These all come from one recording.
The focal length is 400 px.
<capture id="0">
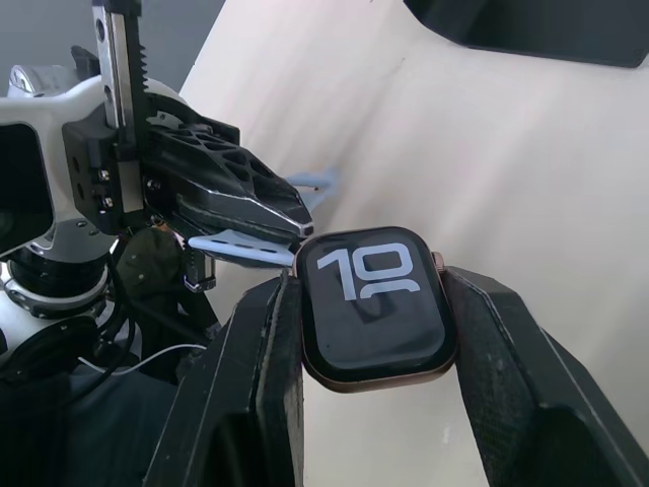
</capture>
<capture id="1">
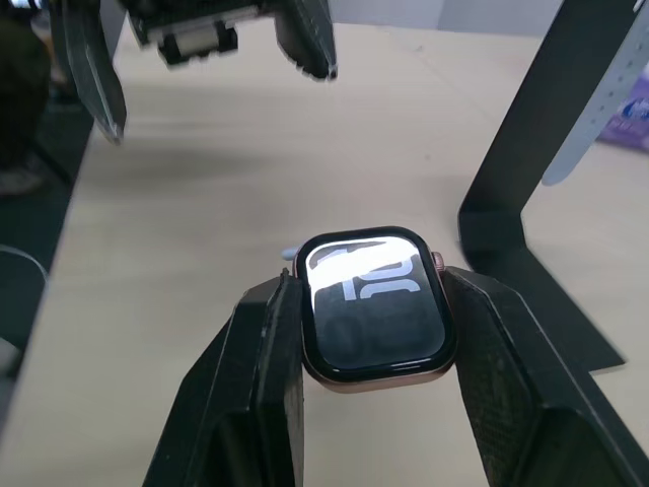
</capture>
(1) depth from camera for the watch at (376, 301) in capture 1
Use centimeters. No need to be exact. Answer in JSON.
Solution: {"answer_cm": 9}
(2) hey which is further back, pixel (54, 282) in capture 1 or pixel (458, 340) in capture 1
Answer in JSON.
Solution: {"answer": "pixel (54, 282) in capture 1"}
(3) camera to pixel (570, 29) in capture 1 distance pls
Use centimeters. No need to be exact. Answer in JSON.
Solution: {"answer_cm": 19}
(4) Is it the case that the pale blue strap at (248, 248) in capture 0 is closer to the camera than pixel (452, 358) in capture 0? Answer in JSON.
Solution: {"answer": false}
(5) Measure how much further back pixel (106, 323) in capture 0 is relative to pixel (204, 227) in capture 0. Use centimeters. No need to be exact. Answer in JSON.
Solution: {"answer_cm": 20}
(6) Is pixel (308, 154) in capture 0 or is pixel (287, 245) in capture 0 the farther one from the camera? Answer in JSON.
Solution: {"answer": "pixel (308, 154) in capture 0"}
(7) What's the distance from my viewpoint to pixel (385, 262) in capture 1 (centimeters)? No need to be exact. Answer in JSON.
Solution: {"answer_cm": 10}
